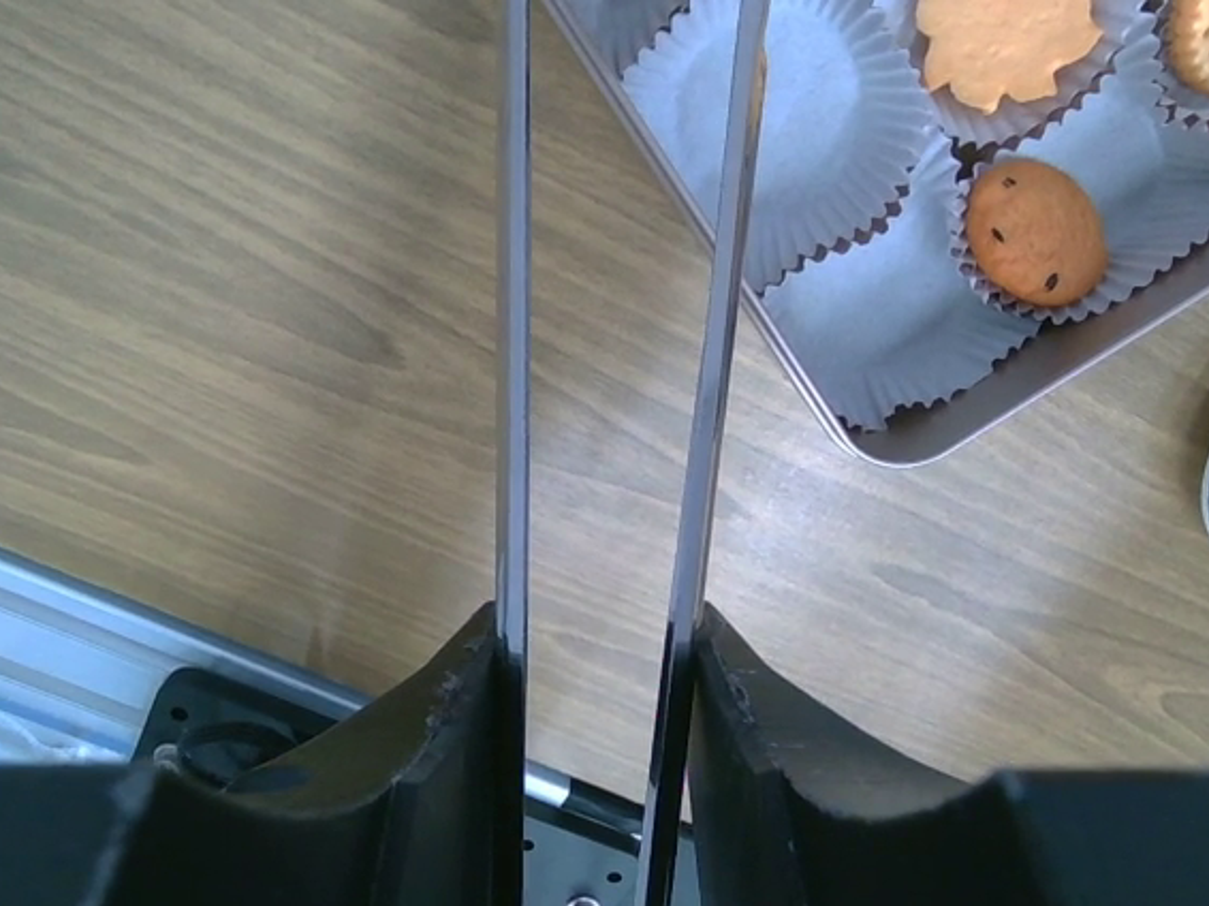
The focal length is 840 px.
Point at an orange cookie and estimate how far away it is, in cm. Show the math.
Pixel: (1034, 229)
Edges: (979, 177), (1091, 289)
Size in pixels = √((1091 - 979)² + (289 - 177)²) = 158 px
Real size ≈ 4.2 cm
Depth = focal length × real size / size in pixels = 840 × 4.2 / 158 = 22.3 cm
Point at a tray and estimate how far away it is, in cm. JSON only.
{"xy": [921, 436], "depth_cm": 22.2}
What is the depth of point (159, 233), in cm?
24.0
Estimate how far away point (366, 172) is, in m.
0.234
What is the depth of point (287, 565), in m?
0.288
